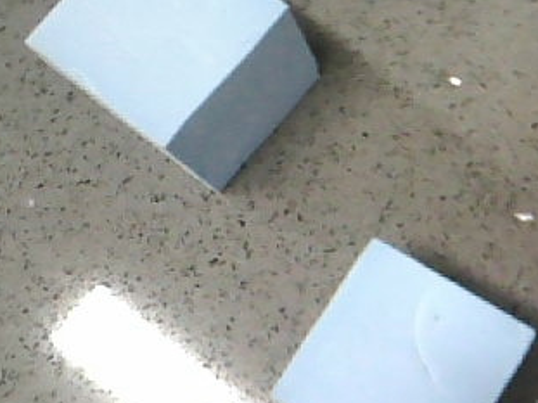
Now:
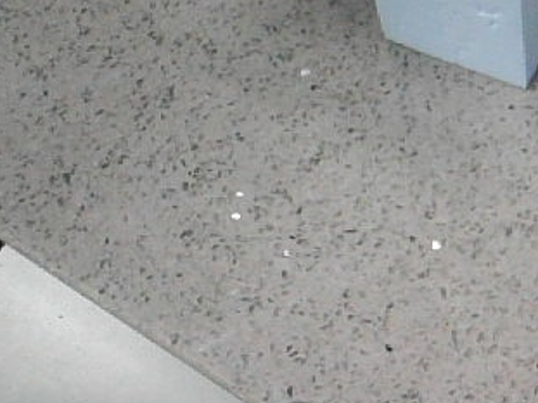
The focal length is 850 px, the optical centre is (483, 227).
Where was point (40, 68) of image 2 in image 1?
out of view
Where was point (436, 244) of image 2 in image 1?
out of view
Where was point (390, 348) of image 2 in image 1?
out of view
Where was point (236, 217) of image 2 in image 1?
out of view
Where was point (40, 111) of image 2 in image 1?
out of view
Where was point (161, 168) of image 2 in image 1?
out of view
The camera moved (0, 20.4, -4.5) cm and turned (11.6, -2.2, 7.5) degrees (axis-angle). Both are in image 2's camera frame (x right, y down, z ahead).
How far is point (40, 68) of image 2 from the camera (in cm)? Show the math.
Same point in image 1: out of view, so can't triangulate
Depth: about 33.6 cm
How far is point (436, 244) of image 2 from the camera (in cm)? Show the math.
Same point in image 1: out of view, so can't triangulate
Depth: about 29.8 cm
